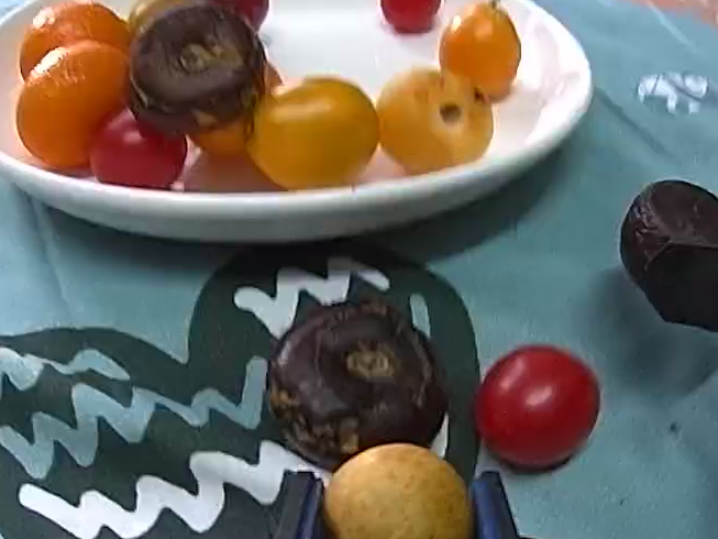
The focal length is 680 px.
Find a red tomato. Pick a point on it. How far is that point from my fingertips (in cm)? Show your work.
Where the fingertips would meet: at (392, 493), depth ≈ 13.1 cm
Red tomato: at (537, 406), depth ≈ 14.7 cm
Ahead = object depth - fingertip depth = 14.7 - 13.1 = 1.6 cm
Right of the fingertips ≈ 3.2 cm
Down from the fingertips ≈ -1.5 cm
Distance = sqrt(ahead^2 + right^2 + down^2) = sqrt(1.6^2 + 3.2^2 + (-1.5)^2) = 3.9 cm
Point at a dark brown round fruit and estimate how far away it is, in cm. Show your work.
Pixel: (353, 381)
Opposite edges: (268, 401), (437, 362)
Apparent span = sqrt((437 - 268)^2 + (401 - 362)^2) = 173 px
Actual span ≈ 4.1 cm
Distance = focal length * actual span / apparent span = 680 * 4.1 / 173 = 16.1 cm
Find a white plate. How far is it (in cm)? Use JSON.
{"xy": [323, 29], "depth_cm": 31.3}
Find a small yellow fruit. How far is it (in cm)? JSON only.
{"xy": [396, 505], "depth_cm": 10.8}
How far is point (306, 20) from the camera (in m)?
0.319
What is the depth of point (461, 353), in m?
0.180
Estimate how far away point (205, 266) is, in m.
0.191
